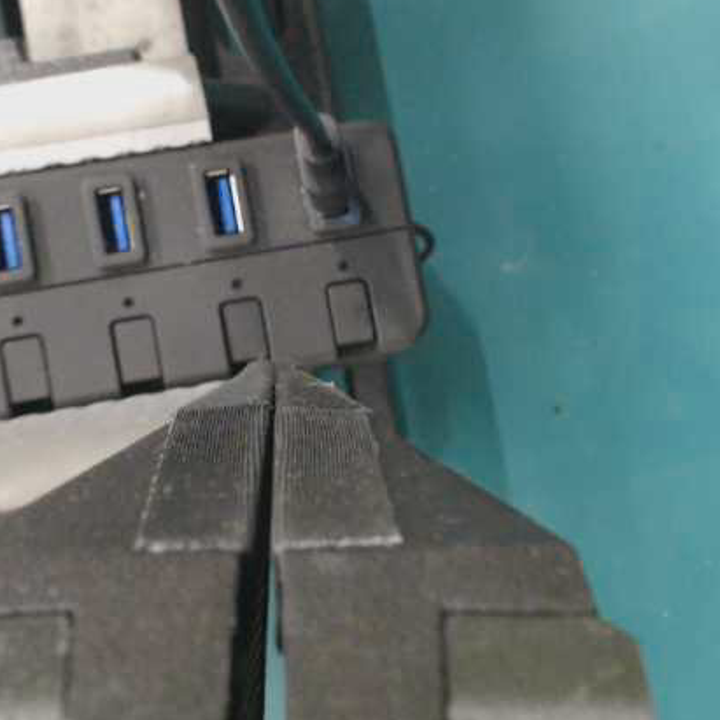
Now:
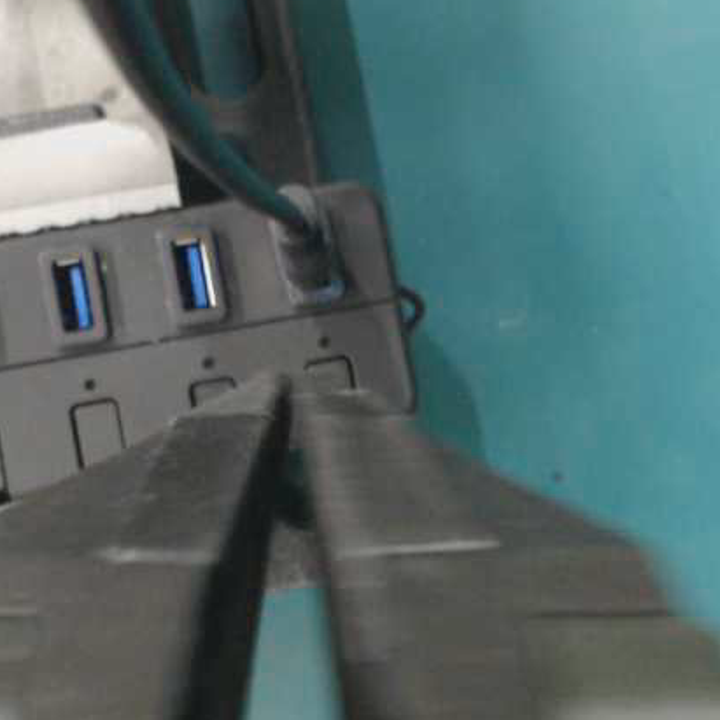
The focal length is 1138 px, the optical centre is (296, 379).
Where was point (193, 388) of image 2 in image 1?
[222, 306]
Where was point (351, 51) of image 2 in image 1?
[366, 11]
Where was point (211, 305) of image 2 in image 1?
[239, 231]
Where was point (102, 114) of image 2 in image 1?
[139, 58]
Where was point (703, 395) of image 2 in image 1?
[693, 335]
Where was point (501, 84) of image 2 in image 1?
[507, 44]
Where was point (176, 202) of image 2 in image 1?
[207, 137]
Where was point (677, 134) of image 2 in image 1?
[670, 91]
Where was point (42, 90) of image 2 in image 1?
[81, 38]
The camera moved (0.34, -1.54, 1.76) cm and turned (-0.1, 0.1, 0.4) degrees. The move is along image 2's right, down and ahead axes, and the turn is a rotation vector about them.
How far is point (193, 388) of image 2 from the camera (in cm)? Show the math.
Same point in image 1: (222, 306)
Lens distortion: small
With the camera's turn undone = (222, 306) rotated by (0.1, -0.1, -0.4) degrees = (219, 305)
Shift in y = 305 - 388 = -83 px
Pixels from centre = 305 - 379 = -74 px
Depth = (focal length · move down - pixels from centre · move ahead) / shift = (1138 · (-1.54) - (-74) · 1.76) / (-83) = (-1752.52 - (-130.24)) / (-83) = -1622.28 / (-83) = 19.5 cm
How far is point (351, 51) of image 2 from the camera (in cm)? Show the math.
Same point in image 1: (366, 11)
Lens distortion: small
With the camera's turn undone = (366, 11) rotated by (0.1, -0.1, -0.4) degrees = (361, 8)
Shift in y = 8 - 51 = -43 px
Pixels from centre = 8 - 379 = -371 px
Depth = (focal length · move down - pixels from centre · move ahead) / shift = (1138 · (-1.54) - (-371) · 1.76) / (-43) = (-1752.52 - (-652.96)) / (-43) = -1099.56 / (-43) = 25.6 cm
